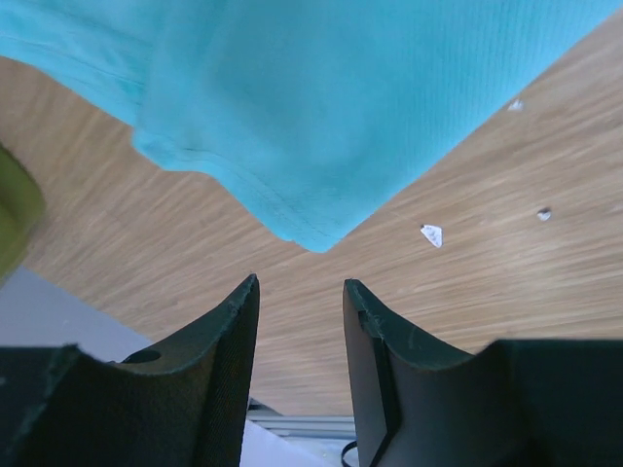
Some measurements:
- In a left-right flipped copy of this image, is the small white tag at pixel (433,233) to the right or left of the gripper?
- Left.
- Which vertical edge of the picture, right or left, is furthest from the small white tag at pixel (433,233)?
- Left.
